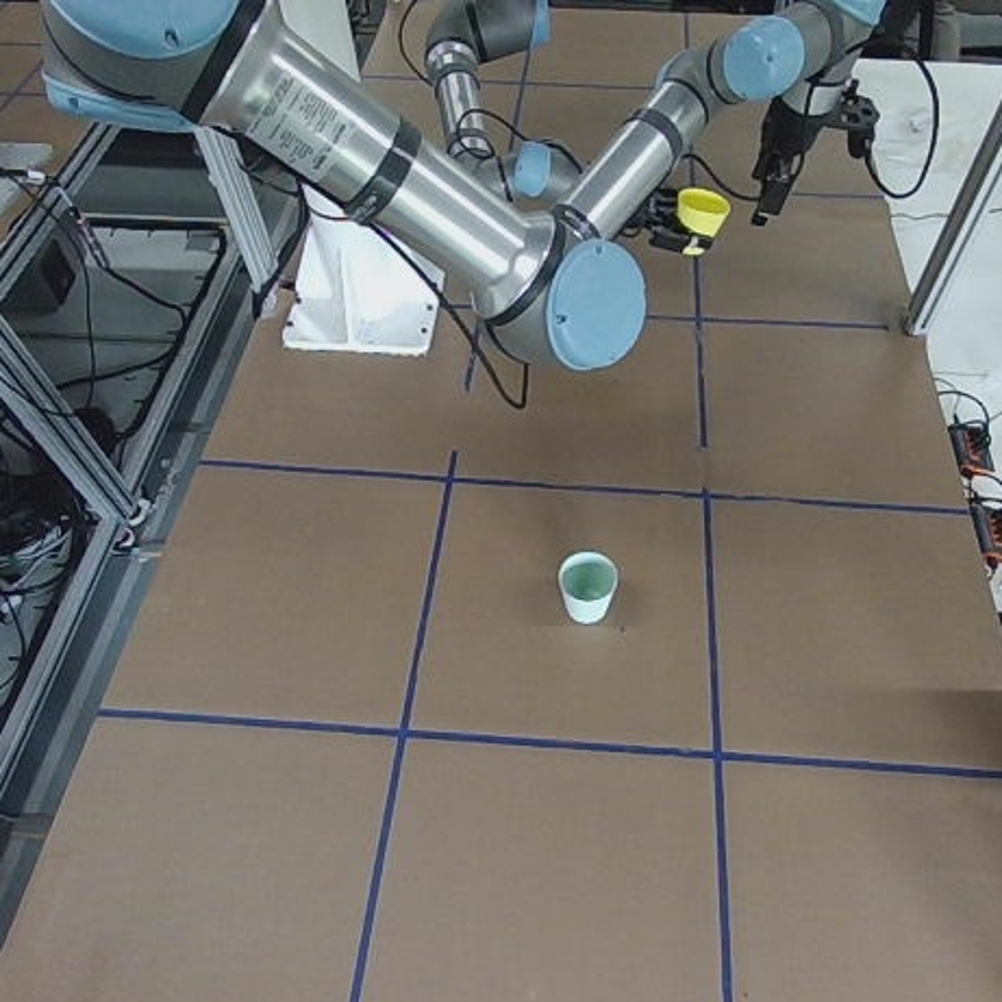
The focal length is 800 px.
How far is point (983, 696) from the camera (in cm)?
105.3
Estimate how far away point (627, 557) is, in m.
1.18
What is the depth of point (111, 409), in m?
2.29
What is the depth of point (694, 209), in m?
1.27
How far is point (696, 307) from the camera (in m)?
1.49
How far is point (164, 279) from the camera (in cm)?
262.7
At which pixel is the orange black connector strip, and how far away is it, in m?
(994, 522), 1.287 m
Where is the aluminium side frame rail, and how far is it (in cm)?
(3, 853), 172.8 cm
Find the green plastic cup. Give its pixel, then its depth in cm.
(587, 579), 111.8 cm
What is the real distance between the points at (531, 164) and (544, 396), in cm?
36.1
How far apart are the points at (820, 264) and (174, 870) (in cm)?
145.6
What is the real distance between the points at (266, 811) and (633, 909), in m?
0.45
